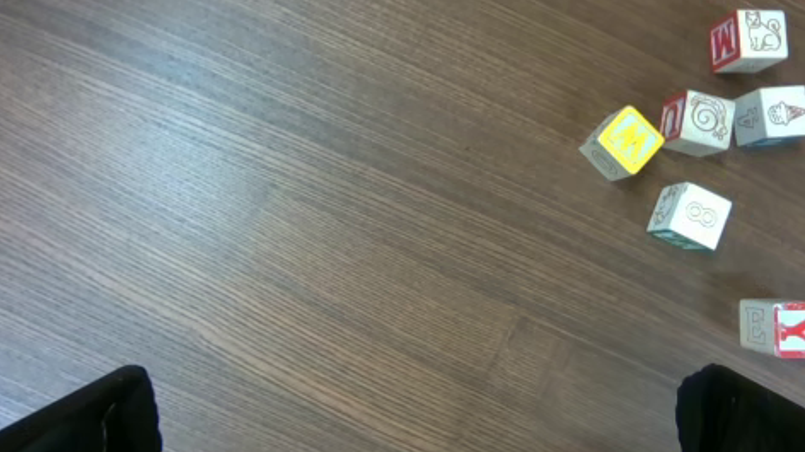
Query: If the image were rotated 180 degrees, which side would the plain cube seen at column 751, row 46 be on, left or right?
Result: left
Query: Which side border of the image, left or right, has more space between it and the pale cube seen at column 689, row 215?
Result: left
